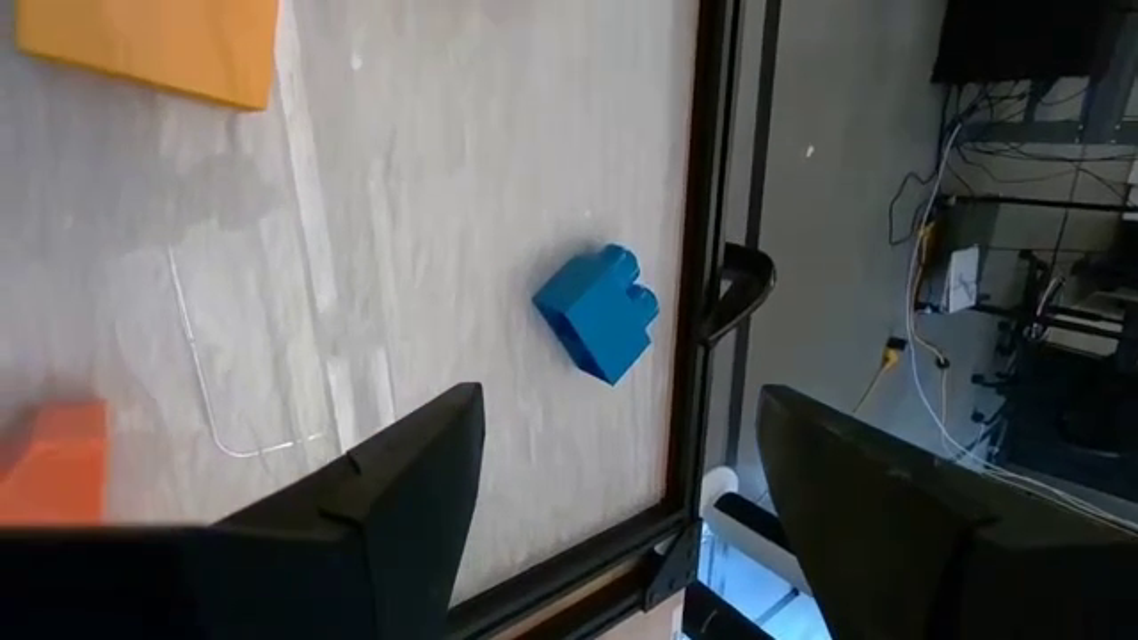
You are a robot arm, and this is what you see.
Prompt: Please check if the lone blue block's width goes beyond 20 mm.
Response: yes

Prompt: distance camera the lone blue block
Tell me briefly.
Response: The depth is 320 mm.

